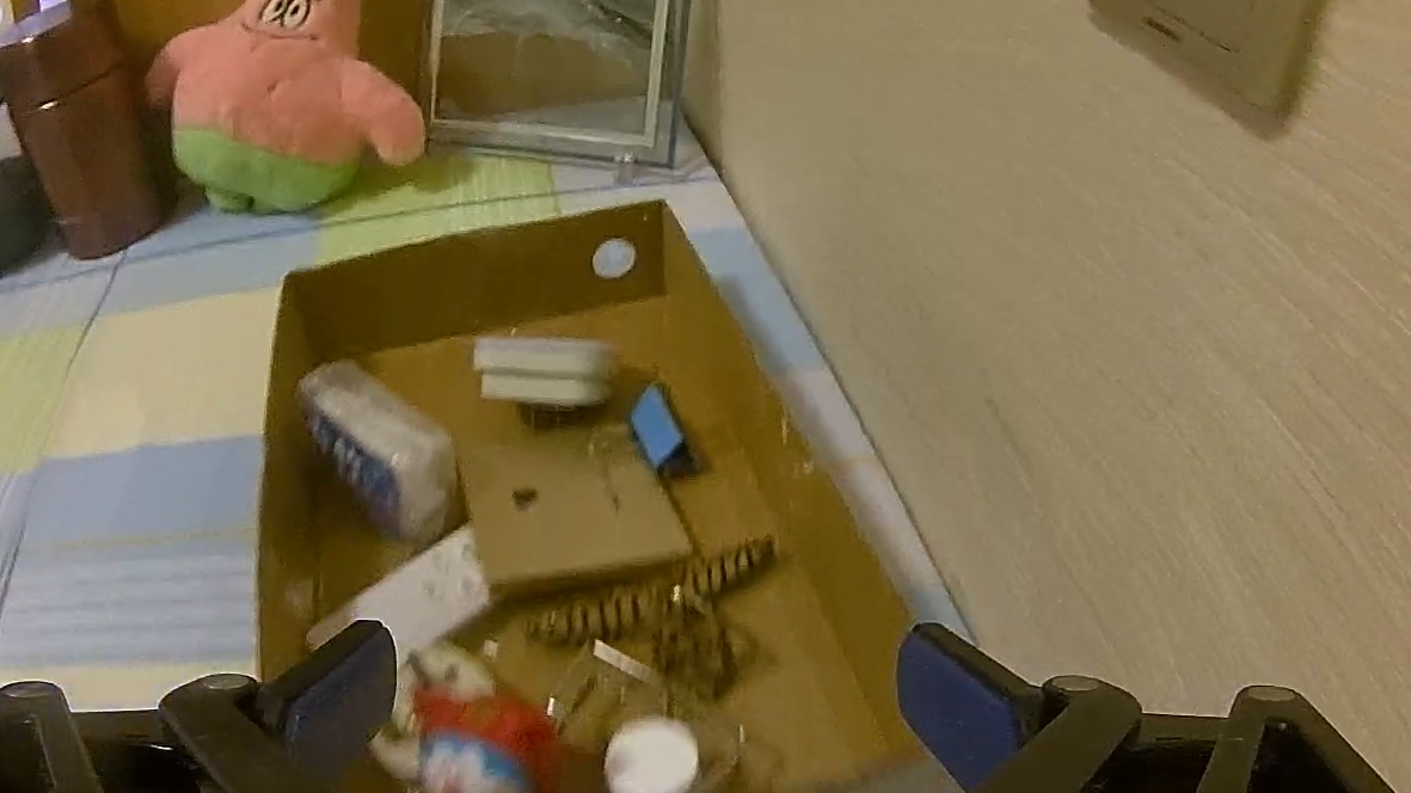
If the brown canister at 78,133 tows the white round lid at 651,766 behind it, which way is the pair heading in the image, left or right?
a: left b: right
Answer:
a: left
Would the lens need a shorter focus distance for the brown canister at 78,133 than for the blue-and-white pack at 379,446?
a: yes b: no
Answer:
b: no
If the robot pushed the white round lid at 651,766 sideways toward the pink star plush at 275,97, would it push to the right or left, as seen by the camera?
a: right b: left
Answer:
b: left
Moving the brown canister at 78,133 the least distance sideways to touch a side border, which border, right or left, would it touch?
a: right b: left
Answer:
b: left
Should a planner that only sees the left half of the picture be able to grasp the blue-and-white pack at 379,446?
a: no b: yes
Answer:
b: yes
